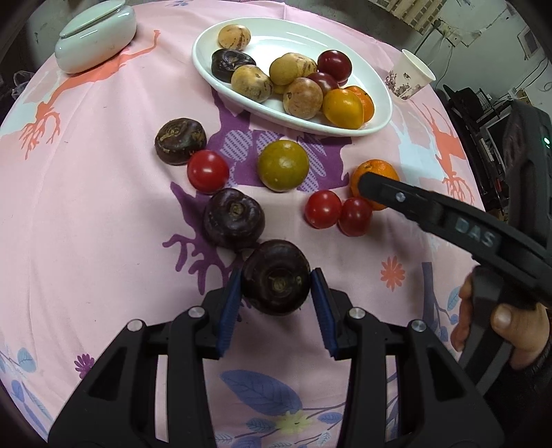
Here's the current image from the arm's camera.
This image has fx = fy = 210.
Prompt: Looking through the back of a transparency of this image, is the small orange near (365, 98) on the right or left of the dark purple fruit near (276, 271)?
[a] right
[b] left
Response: [b]

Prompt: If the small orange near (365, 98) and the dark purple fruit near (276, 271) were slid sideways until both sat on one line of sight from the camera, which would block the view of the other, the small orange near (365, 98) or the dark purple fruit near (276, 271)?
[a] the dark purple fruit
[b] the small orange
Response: [a]

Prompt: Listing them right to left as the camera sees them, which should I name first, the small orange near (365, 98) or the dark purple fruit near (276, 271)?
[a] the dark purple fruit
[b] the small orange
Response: [b]

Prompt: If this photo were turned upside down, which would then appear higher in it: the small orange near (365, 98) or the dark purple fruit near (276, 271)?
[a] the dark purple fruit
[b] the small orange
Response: [a]

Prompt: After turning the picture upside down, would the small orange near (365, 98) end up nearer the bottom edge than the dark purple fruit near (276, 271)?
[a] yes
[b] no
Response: [a]

